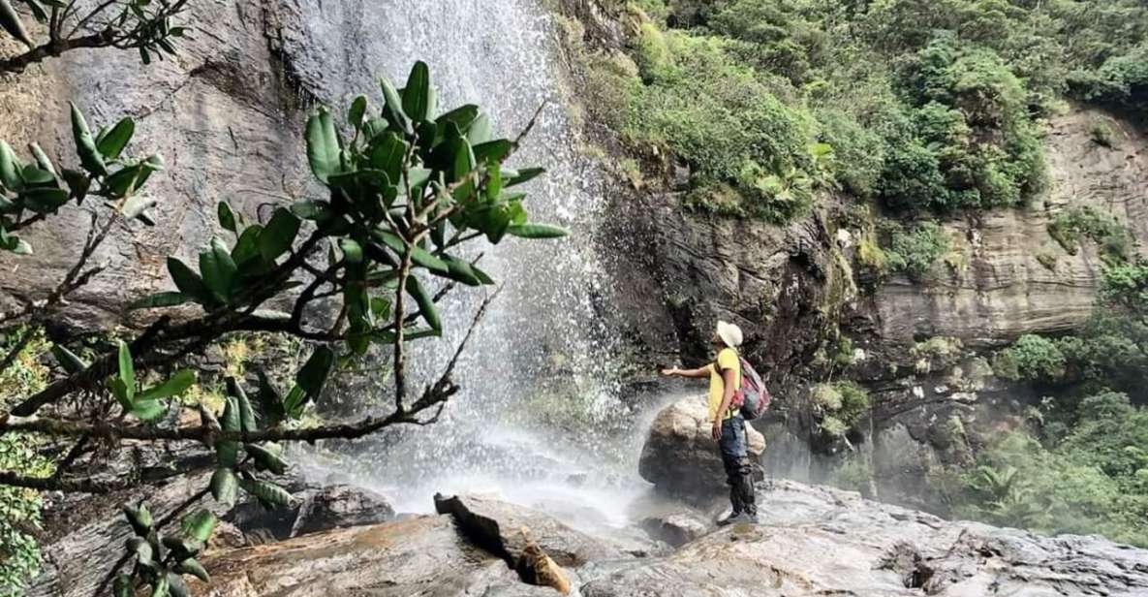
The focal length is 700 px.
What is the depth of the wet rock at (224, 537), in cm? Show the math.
Endpoints: (207, 542), (246, 542)
Physical size ≈ 29.0 cm
Size in the image = 246 − 207 = 39 px
Depth = focal length × physical size / size in the image = 700 × 29.0 / 39 = 520.5 cm
